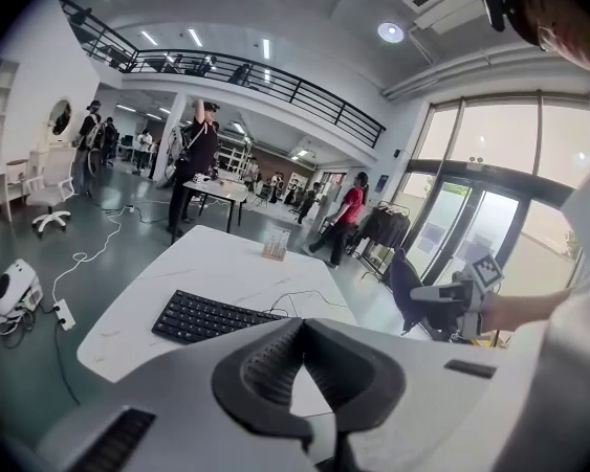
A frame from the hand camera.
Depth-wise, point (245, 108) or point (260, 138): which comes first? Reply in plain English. Point (245, 108).
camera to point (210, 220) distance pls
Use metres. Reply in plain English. Roughly 2.55m.
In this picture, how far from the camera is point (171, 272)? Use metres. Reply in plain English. 0.39m.
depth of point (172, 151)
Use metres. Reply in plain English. 1.43m, roughly.
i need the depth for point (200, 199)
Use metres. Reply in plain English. It's about 3.03m away.
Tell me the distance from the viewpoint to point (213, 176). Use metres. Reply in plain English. Around 2.00m.
